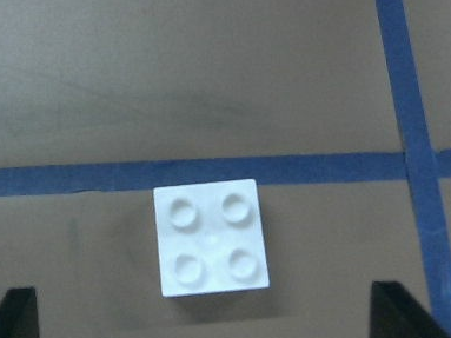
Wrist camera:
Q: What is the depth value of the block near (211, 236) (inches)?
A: 6.5 in
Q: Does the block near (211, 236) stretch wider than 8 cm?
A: No
